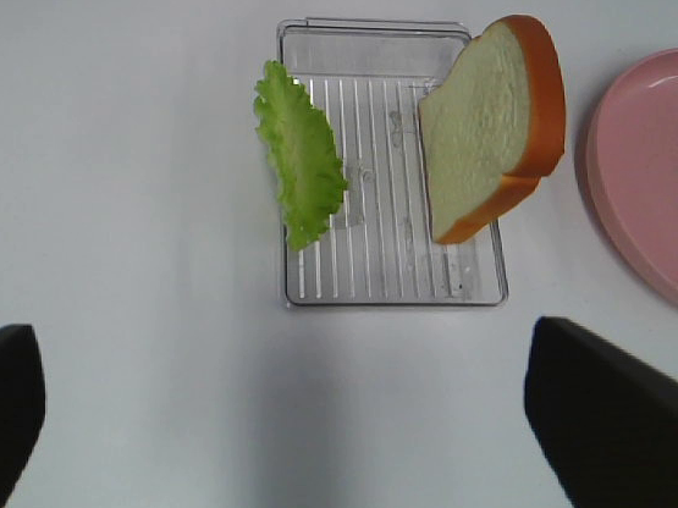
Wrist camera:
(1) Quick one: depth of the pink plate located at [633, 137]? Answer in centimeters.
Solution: 44.4
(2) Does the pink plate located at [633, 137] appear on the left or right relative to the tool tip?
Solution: right
